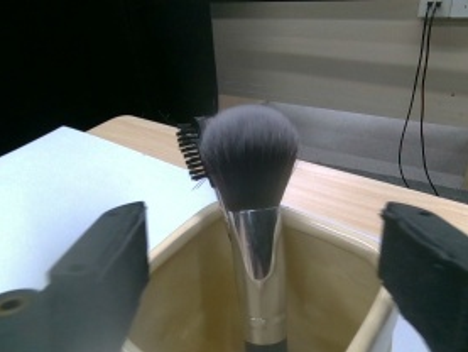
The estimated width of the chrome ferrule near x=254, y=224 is 0.7in.
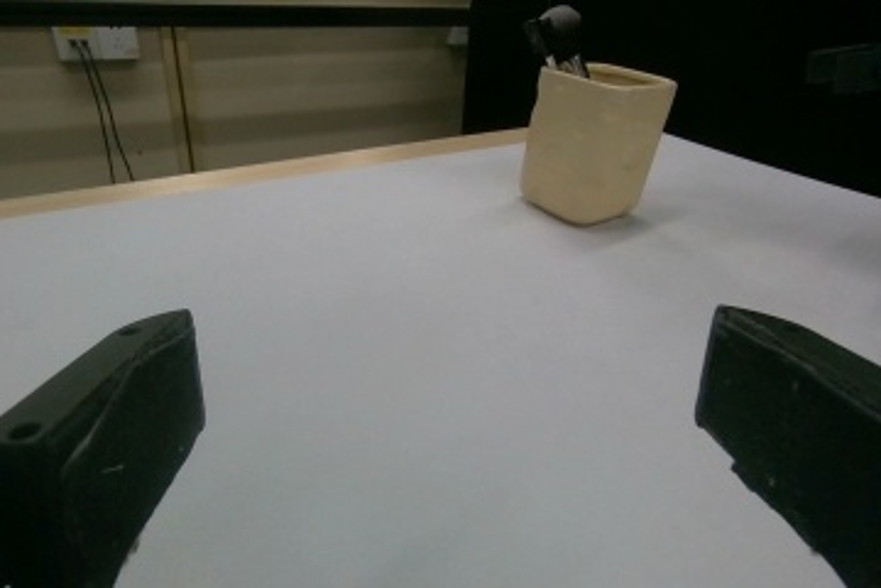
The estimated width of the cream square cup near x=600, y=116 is 3.7in.
